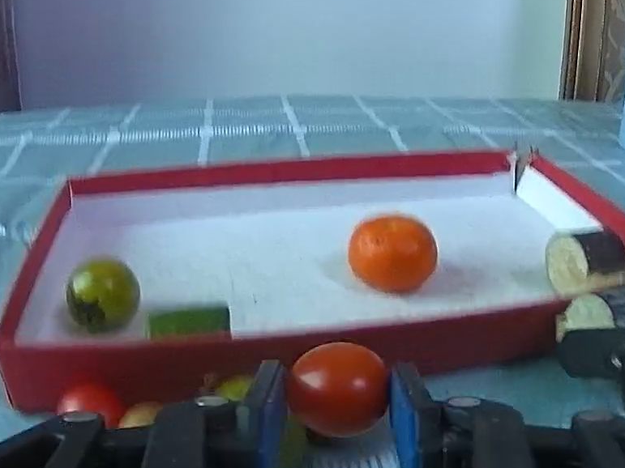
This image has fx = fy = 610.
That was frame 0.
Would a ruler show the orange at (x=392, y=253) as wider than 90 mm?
No.

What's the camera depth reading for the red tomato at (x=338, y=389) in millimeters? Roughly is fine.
140 mm from the camera.

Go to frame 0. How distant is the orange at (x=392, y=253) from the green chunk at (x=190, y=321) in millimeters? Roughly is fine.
Close to 112 mm.

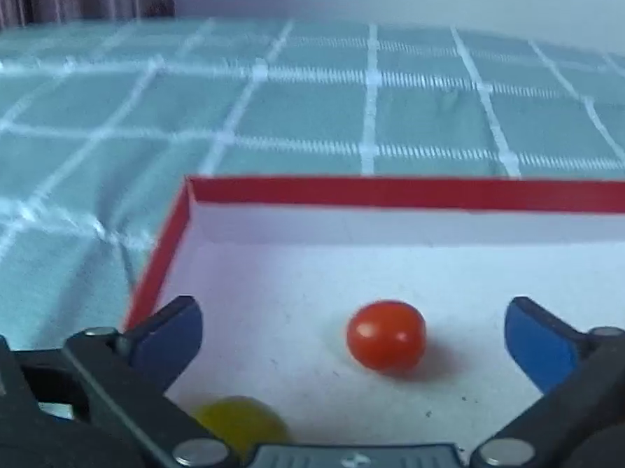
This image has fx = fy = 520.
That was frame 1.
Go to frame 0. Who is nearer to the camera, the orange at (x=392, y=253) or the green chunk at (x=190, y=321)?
The green chunk, I think.

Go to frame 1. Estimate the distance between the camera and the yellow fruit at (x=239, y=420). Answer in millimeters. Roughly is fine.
Its depth is about 129 mm.

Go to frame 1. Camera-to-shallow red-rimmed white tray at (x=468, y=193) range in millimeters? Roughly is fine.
I'd estimate 235 mm.

